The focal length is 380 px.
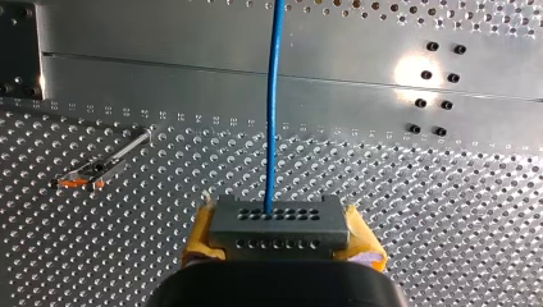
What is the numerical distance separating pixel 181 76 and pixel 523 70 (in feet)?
1.23

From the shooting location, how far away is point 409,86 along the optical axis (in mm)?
429

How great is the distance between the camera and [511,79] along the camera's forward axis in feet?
1.40

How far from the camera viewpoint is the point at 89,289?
0.50 metres

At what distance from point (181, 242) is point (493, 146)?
0.39m

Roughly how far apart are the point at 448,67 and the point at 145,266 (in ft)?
1.42

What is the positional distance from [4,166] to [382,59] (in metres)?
0.45

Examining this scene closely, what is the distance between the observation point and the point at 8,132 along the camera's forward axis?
0.44 m

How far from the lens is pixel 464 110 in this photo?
1.433 ft

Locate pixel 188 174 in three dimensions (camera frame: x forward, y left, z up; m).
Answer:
(0.457, 0.100, -0.012)

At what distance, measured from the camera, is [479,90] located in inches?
16.93

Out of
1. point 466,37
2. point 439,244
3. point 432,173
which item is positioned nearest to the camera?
point 466,37

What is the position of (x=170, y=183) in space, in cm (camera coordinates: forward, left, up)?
(46.0, 12.2, -2.3)

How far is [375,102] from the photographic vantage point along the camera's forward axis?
43.3 cm

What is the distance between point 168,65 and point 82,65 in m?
0.09

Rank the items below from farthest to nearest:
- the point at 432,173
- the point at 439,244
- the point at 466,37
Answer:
the point at 439,244
the point at 432,173
the point at 466,37

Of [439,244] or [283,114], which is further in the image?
[439,244]

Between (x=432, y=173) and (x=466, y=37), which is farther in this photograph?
(x=432, y=173)

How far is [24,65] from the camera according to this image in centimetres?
41.4

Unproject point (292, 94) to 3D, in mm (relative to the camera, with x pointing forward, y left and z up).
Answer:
(430, -22, 79)

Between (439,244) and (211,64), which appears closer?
(211,64)

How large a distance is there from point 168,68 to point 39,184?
21.1cm

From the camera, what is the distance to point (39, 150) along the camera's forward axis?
0.45 metres
